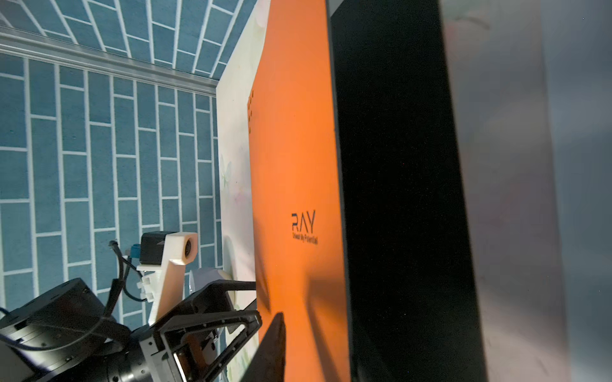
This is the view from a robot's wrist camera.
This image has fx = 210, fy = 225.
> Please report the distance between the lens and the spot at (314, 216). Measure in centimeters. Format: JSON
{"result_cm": 9.0}
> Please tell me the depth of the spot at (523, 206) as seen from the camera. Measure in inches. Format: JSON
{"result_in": 3.3}
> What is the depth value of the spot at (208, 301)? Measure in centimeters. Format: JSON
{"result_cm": 24.5}
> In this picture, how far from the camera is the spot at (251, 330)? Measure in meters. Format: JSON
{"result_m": 0.186}
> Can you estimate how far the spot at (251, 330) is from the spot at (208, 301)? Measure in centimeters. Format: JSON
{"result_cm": 8.8}
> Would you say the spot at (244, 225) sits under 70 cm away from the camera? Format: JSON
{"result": true}
